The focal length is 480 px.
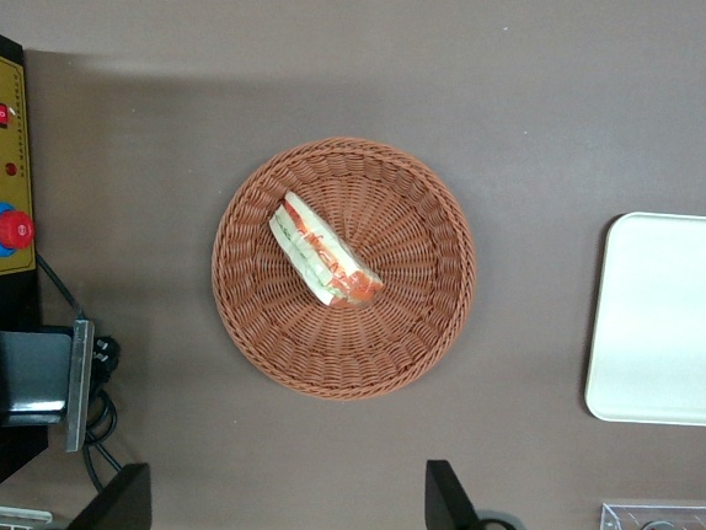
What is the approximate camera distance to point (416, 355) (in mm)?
555

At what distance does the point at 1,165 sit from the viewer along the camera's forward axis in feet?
1.697

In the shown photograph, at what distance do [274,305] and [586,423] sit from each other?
16.79 inches

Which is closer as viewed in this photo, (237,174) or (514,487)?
(237,174)

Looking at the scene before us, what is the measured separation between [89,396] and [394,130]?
0.493m

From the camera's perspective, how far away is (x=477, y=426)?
23.86 inches

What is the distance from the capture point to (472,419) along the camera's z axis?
1.985 feet

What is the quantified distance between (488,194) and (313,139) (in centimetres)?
22.1

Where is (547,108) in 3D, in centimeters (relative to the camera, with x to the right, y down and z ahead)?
(23.1, -18.5, 56.6)

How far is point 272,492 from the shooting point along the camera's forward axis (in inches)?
24.25

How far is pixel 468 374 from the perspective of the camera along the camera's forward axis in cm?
59.9

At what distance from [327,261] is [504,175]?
253 mm

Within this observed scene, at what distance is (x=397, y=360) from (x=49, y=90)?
51.7 cm

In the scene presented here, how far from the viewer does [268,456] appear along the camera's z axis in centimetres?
61.1

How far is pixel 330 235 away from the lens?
19.25 inches

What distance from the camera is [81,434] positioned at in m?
0.556

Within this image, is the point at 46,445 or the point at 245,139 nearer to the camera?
the point at 245,139

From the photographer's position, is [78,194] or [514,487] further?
[514,487]

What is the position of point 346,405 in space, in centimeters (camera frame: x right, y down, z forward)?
(-0.8, 17.9, 60.4)

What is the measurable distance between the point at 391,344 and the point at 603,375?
0.899ft

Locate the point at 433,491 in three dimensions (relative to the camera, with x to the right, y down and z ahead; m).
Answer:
(0.023, 0.063, 0.131)
